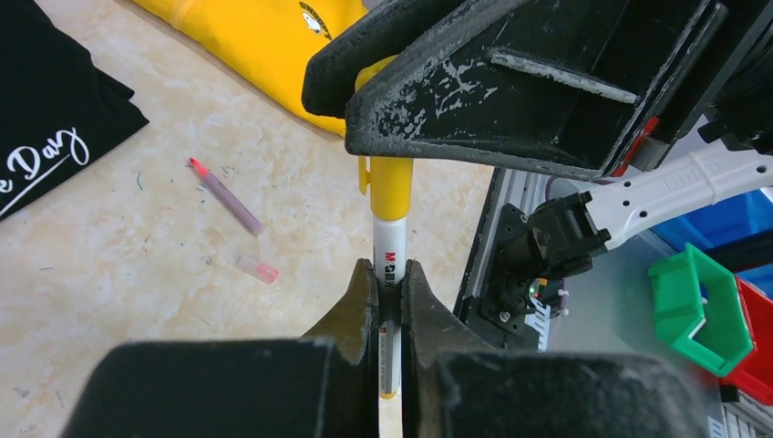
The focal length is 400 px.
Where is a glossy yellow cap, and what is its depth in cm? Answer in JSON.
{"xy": [390, 187], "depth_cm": 9.9}
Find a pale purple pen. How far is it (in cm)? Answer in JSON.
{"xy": [228, 197], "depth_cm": 40.1}
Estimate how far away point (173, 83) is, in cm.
43.5
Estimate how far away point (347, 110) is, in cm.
7.8
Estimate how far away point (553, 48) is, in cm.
9.6
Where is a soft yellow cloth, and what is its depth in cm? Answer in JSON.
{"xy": [265, 37], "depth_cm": 48.5}
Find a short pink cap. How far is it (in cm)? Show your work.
Position in the image: (257, 268)
Endpoints: (238, 260), (275, 279)
Size in the image = √((275 - 238)² + (279 - 260)²) = 42 px
Actual size ≈ 4.1 cm
Distance = focal length · actual size / size in the image = 400 · 4.1 / 42 = 39.0 cm
